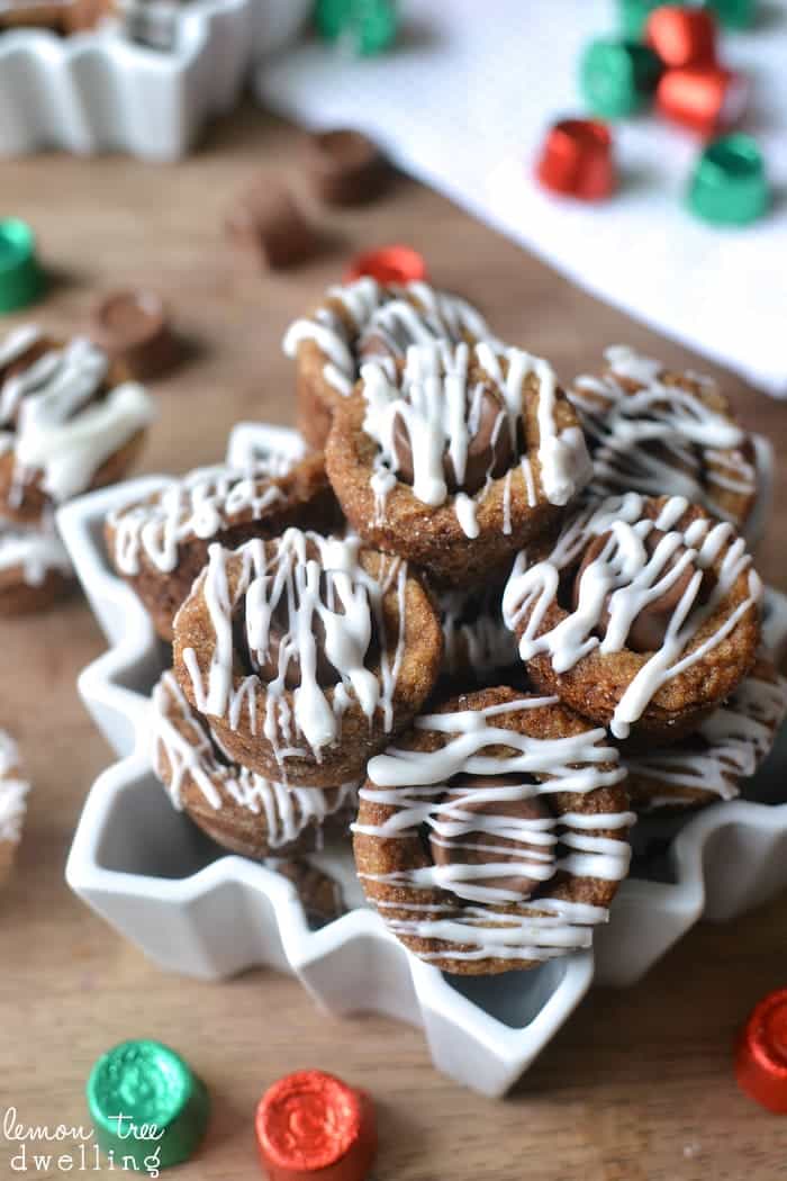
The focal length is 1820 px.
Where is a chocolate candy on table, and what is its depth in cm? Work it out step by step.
Pixel: (146, 1105)
Edges: (114, 1046), (180, 1162)
Apparent size = √((180 − 114)² + (1162 − 1046)²) = 133 px
Real size ≈ 2.4 cm
Depth = focal length × real size ÷ apparent size = 1820 × 2.4 ÷ 133 = 32.8 cm
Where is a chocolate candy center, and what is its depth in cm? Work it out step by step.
Pixel: (657, 607)
Edges: (576, 576), (705, 601)
Apparent size = √((705 − 576)² + (601 − 576)²) = 131 px
Real size ≈ 2.1 cm
Depth = focal length × real size ÷ apparent size = 1820 × 2.1 ÷ 131 = 29.2 cm
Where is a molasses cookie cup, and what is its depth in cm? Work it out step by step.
Pixel: (495, 831)
Edges: (422, 957), (568, 709)
Apparent size = √((568 − 422)² + (957 − 709)²) = 288 px
Real size ≈ 4.6 cm
Depth = focal length × real size ÷ apparent size = 1820 × 4.6 ÷ 288 = 29.1 cm
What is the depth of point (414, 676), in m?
0.286
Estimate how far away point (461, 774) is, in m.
0.293
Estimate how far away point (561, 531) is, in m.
0.305
